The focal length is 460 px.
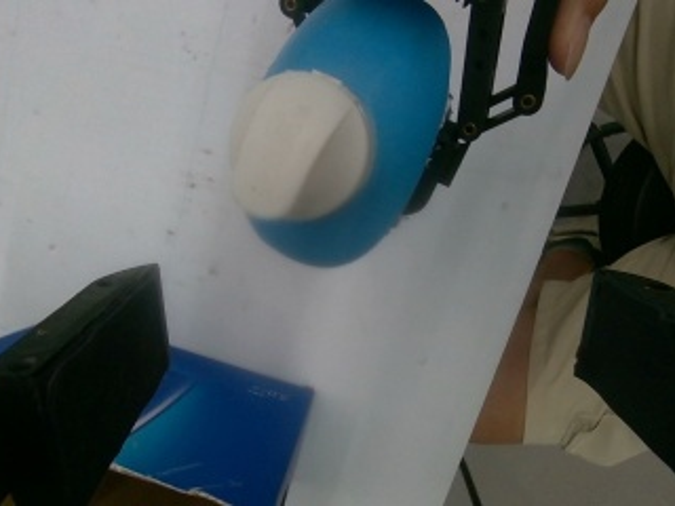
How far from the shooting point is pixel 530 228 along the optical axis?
37.4cm

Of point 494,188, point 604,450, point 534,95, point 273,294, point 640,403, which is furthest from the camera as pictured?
point 604,450

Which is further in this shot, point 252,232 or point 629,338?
point 252,232

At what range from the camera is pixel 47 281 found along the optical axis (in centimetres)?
42.2

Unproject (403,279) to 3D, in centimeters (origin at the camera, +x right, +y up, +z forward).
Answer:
(5.6, -2.2, 39.0)

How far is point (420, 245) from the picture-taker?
38.4 cm

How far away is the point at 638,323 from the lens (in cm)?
8.0

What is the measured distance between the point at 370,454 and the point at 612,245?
0.39 m

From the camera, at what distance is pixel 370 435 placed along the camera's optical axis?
416mm

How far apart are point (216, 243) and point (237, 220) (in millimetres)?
29

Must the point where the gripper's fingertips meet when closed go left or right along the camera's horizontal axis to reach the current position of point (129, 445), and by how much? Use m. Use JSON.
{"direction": "left", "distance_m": 0.135}

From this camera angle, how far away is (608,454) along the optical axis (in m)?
0.50

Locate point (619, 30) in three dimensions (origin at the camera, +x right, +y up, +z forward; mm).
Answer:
(211, 167, 347)

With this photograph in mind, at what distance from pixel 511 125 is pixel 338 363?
9.64 inches

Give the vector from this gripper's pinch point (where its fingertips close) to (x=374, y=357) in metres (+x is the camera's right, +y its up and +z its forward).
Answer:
(0.025, -0.084, 0.290)

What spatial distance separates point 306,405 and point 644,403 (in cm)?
33.0

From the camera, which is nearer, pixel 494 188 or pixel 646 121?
pixel 494 188

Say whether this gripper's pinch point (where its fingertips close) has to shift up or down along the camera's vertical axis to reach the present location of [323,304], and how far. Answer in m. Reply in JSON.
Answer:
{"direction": "down", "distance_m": 0.037}

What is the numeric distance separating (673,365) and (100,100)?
437 mm

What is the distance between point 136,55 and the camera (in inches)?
15.01

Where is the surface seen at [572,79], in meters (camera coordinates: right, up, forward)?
(0.180, 0.133, 0.354)

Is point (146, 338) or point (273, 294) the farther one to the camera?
point (273, 294)

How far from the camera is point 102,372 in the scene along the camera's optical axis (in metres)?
0.07

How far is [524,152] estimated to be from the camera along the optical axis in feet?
1.20

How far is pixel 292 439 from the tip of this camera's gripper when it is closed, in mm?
255

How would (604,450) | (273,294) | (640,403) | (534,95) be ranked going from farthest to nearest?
(604,450) > (273,294) > (534,95) > (640,403)

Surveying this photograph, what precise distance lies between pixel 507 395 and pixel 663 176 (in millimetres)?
304
